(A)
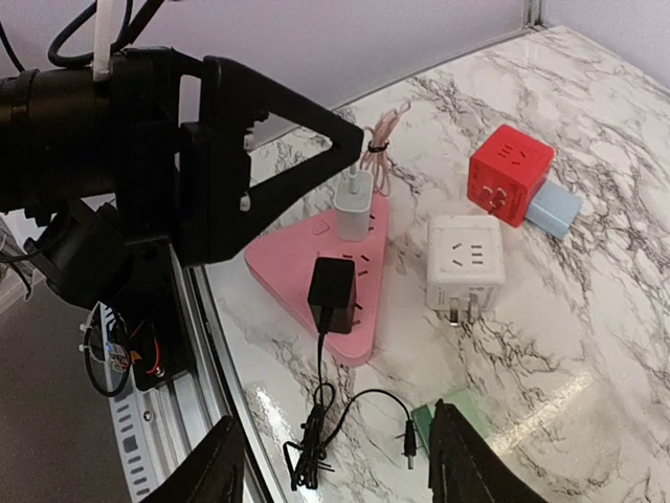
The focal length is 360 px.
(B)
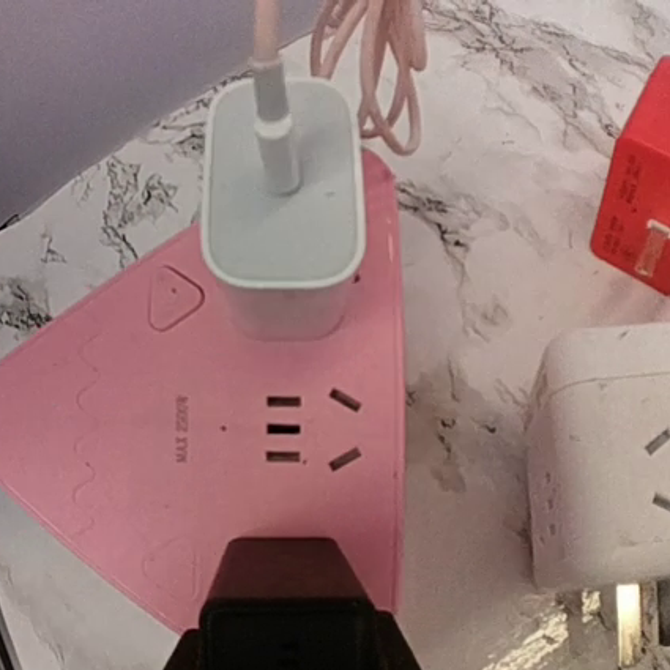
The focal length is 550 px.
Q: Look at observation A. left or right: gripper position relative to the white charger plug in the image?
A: left
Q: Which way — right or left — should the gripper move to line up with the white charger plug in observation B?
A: right
